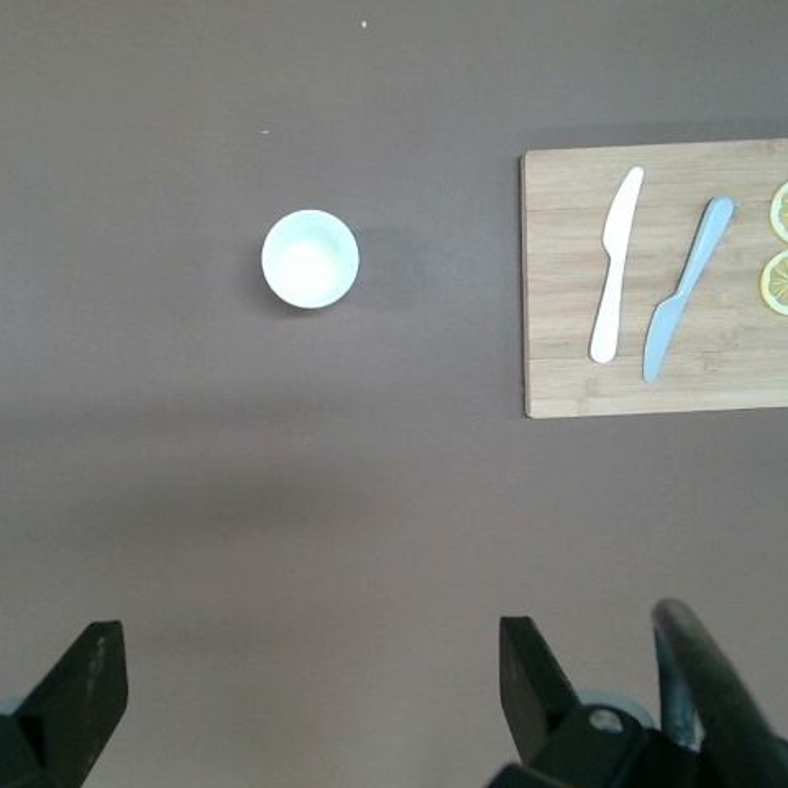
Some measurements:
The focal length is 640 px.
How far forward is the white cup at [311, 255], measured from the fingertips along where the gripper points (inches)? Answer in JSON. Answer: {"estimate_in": 17}
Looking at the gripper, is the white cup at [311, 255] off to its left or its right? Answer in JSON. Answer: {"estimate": "left"}
